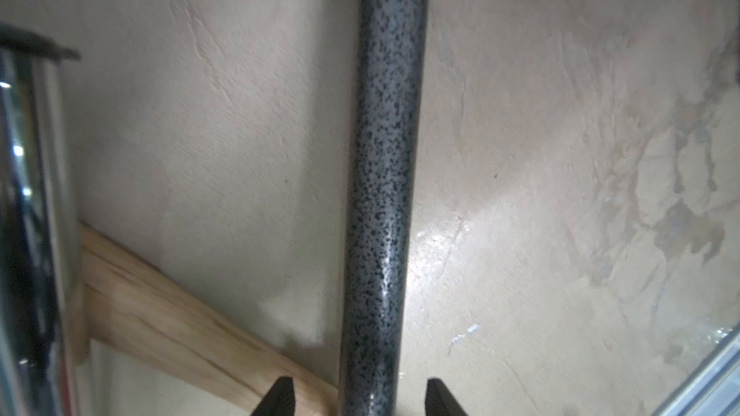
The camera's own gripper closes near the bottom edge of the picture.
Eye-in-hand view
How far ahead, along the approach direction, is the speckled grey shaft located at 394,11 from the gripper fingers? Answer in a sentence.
Along the tool axis, the speckled grey shaft located at 394,11 sits beyond the tool tip by 0.046m.
